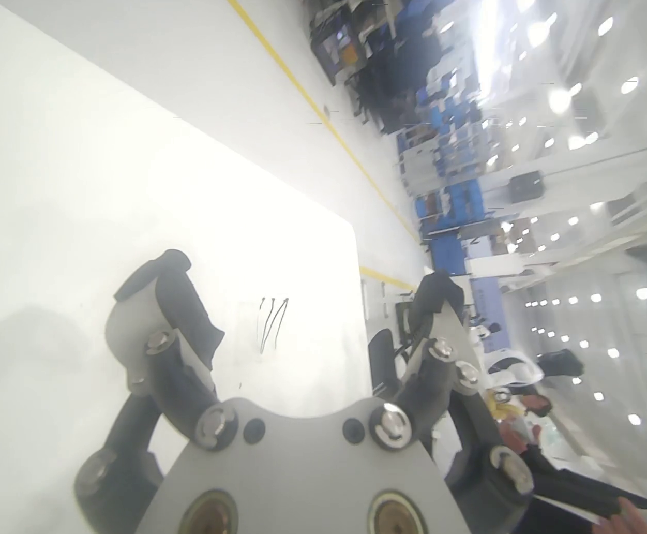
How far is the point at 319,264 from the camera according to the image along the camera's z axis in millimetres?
593

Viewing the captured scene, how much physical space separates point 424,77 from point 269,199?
4026mm

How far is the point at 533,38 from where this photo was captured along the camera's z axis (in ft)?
17.44

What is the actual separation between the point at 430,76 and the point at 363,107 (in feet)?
4.23

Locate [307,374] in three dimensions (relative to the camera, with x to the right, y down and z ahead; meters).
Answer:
(-0.035, 0.224, 0.480)

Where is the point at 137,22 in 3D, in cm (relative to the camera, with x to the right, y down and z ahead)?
(-82.3, -107.6, 95.9)

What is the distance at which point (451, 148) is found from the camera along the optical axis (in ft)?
17.35

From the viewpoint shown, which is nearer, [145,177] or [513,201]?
[145,177]

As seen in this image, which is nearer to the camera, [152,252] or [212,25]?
[152,252]

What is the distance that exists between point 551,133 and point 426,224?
134.44 inches

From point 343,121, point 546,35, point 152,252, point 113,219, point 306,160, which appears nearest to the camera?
point 113,219

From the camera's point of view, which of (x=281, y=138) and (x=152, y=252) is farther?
(x=281, y=138)

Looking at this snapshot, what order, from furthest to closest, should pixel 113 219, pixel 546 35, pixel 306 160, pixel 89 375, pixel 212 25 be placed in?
pixel 546 35
pixel 306 160
pixel 212 25
pixel 113 219
pixel 89 375

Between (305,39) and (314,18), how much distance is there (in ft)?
0.83

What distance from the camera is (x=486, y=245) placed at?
6616 mm

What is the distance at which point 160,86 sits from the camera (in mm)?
1013

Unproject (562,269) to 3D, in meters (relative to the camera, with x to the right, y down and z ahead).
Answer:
(6.171, 0.059, 6.393)

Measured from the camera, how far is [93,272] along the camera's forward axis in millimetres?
213

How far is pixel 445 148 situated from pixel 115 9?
19.208ft

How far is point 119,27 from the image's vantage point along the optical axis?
35.15 inches

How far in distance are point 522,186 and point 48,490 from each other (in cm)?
768.4

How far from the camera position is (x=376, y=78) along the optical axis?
10.214ft

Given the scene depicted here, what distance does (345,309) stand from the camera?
67.6cm
